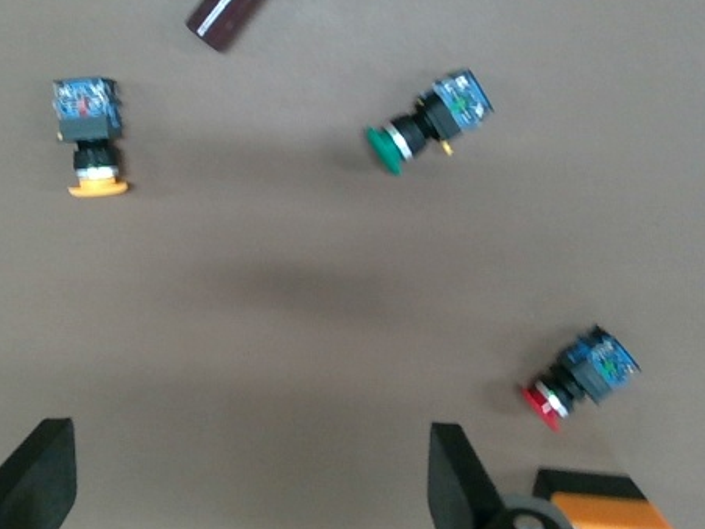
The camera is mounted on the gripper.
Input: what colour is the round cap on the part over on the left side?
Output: it's a yellow-orange colour.
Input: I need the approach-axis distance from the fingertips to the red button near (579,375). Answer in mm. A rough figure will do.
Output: roughly 258 millimetres
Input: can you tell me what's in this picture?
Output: three small electronic-looking parts with coloured round caps lie spread out on a plain greyish surface, with another object partly in view at the top and dark gripper fingers at the bottom.
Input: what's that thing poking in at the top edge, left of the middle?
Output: it's the end of a dark brown, stick-like object with a pale stripe on it.
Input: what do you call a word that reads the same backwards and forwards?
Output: it's called a palindrome.
